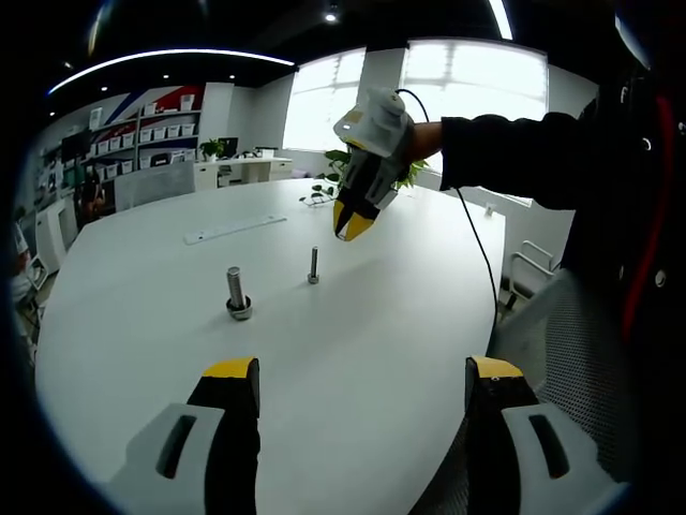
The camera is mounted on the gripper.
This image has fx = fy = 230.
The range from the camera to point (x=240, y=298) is 253mm.
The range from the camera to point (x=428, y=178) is 2203mm.
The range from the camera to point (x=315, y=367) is 220mm.
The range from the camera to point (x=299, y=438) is 146mm.
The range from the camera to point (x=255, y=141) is 3887mm.
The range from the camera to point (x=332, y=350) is 247mm.
